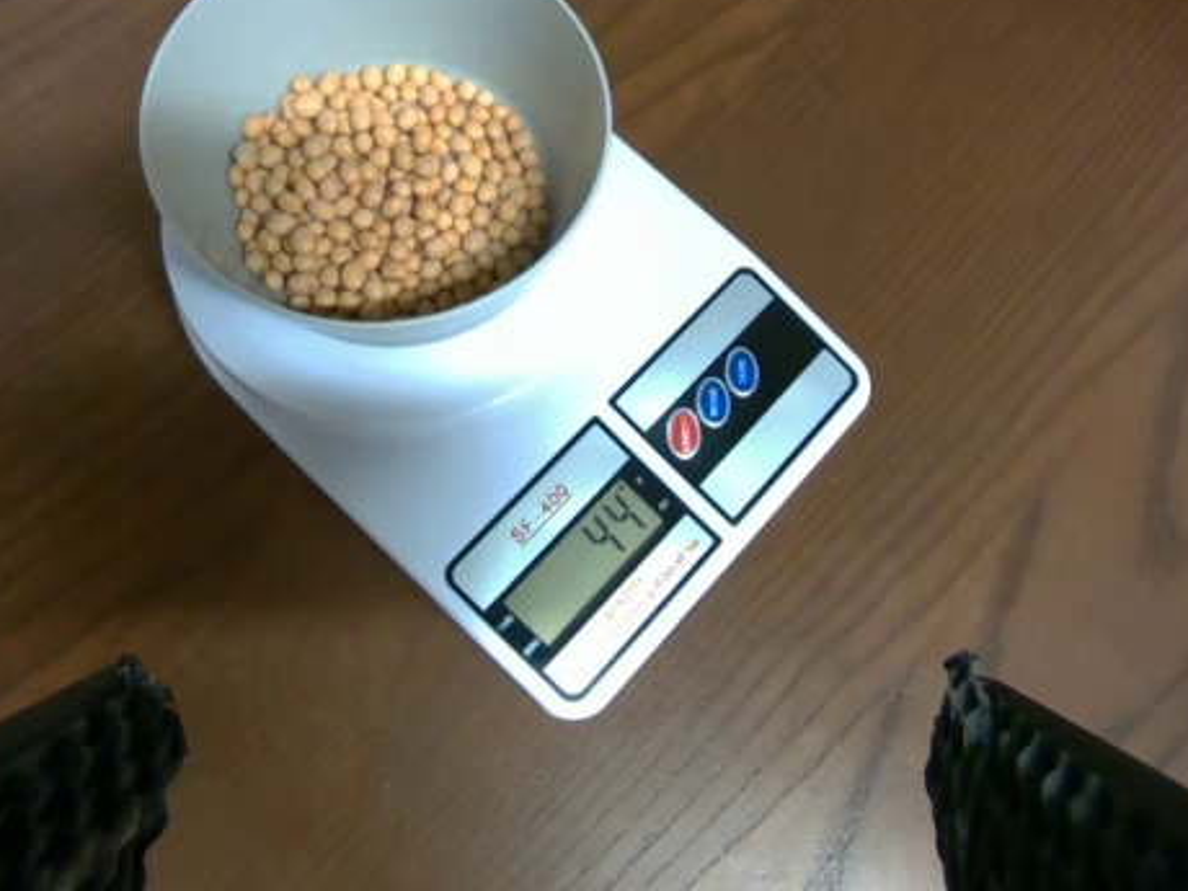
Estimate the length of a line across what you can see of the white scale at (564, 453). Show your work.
Actual span ≈ 15.0 cm
Opposite edges: (344, 510), (669, 185)
Span in pixels = √((669 - 344)² + (510 - 185)²) = 460 px
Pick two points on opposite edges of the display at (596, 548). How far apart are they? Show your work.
Actual span ≈ 5.1 cm
Opposite edges: (527, 623), (641, 500)
Span in pixels = √((641 - 527)² + (623 - 500)²) = 168 px
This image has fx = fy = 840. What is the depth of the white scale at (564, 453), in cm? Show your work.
Depth = focal length · actual span / span in pixels = 840 · 15.0 / 460 = 27.4 cm
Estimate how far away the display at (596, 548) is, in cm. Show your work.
Depth = focal length · actual span / span in pixels = 840 · 5.1 / 168 = 25.5 cm
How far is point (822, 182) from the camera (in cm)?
31.6
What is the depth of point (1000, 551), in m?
0.28
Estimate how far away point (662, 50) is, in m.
0.33
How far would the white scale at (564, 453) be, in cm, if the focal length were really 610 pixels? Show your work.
Depth = focal length · actual span / span in pixels = 610 · 15.0 / 460 = 19.9 cm
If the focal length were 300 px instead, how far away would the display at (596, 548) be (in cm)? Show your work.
Depth = focal length · actual span / span in pixels = 300 · 5.1 / 168 = 9.1 cm
